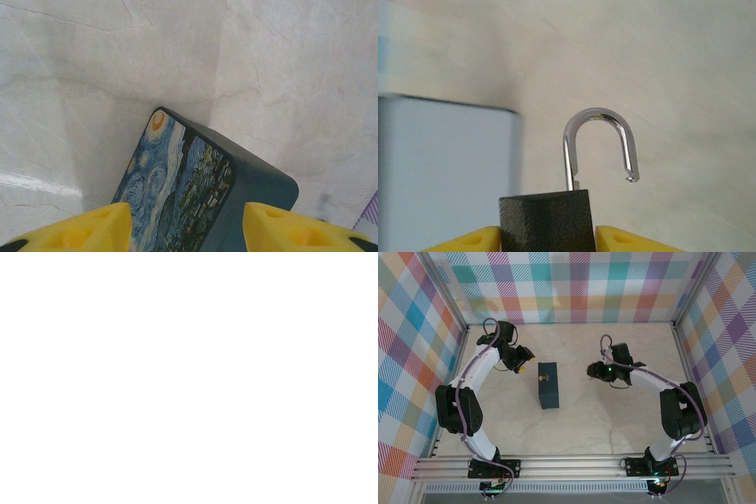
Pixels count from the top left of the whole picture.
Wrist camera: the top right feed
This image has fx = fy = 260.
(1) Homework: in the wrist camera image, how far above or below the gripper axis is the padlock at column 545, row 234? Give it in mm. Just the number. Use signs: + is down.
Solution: -7
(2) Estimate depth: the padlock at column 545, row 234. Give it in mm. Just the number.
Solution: 86
